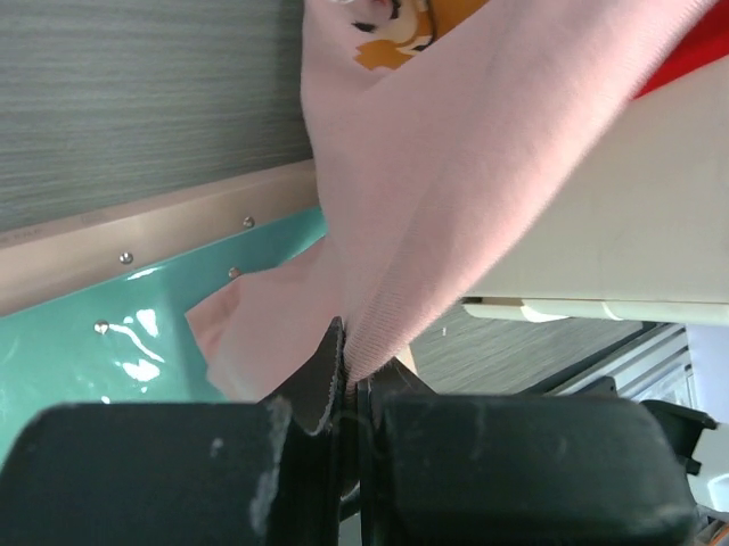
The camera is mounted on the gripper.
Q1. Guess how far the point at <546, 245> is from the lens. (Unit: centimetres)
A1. 36.4

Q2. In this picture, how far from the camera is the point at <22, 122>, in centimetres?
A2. 27.5

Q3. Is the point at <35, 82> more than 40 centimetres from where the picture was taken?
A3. No.

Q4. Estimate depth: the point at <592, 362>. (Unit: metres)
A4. 0.573

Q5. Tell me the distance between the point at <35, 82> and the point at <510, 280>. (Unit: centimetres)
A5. 38.0

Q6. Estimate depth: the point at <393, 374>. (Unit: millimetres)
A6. 99

